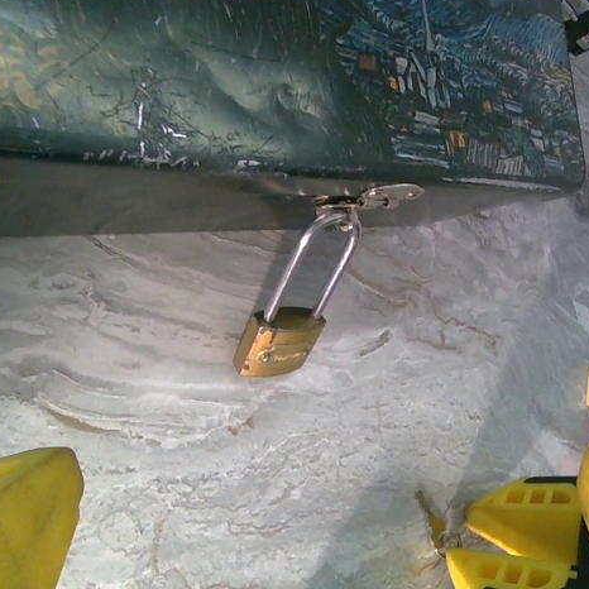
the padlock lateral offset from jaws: Left 0.6 inches
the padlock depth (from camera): 7.1 inches
